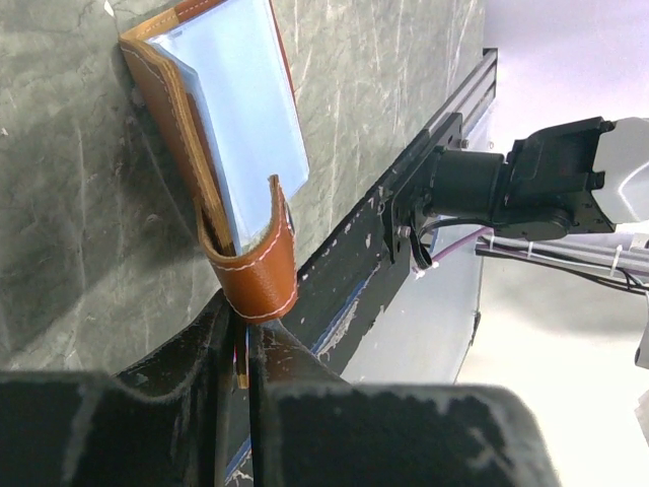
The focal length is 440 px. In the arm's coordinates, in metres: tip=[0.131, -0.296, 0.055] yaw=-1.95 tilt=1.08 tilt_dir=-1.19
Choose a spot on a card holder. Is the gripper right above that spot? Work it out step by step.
Card holder: at (254, 271)
Spot straight below the gripper: (147, 271)
Gap right in the picture ≈ -0.030 m (measured parallel to the ground, though from here the point appears right of the landing spot)
Gap up in the picture ≈ 0.022 m
Picture right, in the arm's axes = (cos(yaw), sin(yaw)) = (cos(-1.95), sin(-1.95)) = (-0.370, -0.929)
Picture up, in the arm's axes = (-sin(yaw), cos(yaw)) = (0.929, -0.370)
Move = gap right * picture right + gap up * picture up = -0.030 * (-0.370, -0.929) + 0.022 * (0.929, -0.370) = (0.032, 0.020) m
Goal = tip + move = (0.131, -0.296) + (0.032, 0.020) = (0.163, -0.276) m
Distance to move = sqrt(0.032^2 + 0.020^2) = 0.038 m
Lined up (within 0.02 m)? 0.038 >= 0.02, so no
